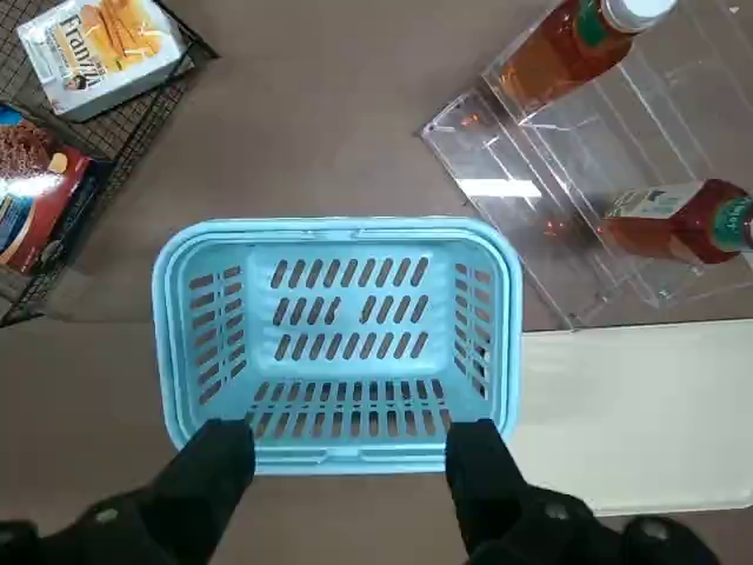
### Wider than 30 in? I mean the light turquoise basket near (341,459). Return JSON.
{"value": false}

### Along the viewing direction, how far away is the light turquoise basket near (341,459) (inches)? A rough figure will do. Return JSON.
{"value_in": 17}

